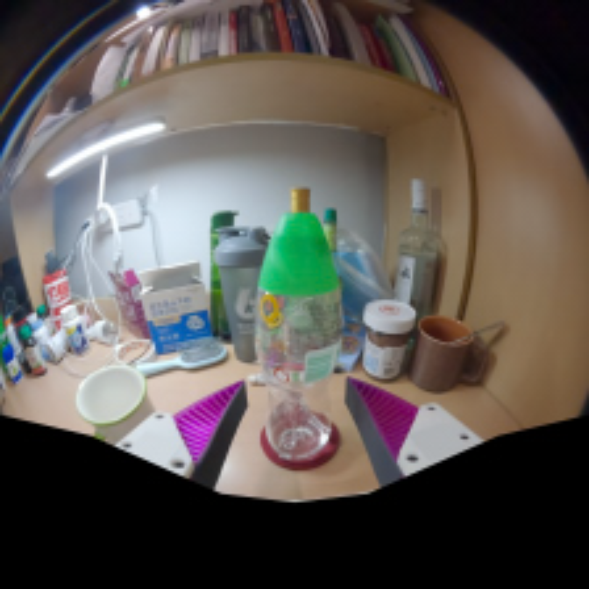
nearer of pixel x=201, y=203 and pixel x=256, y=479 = pixel x=256, y=479
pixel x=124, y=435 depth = 0.14 m
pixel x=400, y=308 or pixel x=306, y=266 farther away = pixel x=400, y=308
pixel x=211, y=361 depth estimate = 0.36 m
